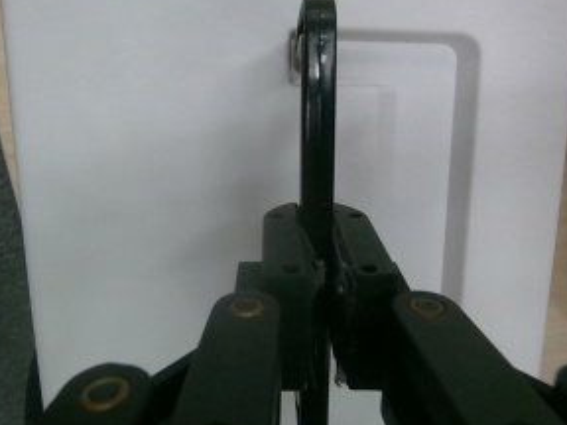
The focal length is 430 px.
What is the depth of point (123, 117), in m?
0.16
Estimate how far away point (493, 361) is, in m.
0.06
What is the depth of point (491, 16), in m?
0.16
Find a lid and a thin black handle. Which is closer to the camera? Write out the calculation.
Lid: at (150, 174), depth ≈ 16.9 cm
Thin black handle: at (317, 124), depth ≈ 8.9 cm
Comparison: 8.9 < 16.9
Closer to the camera: thin black handle
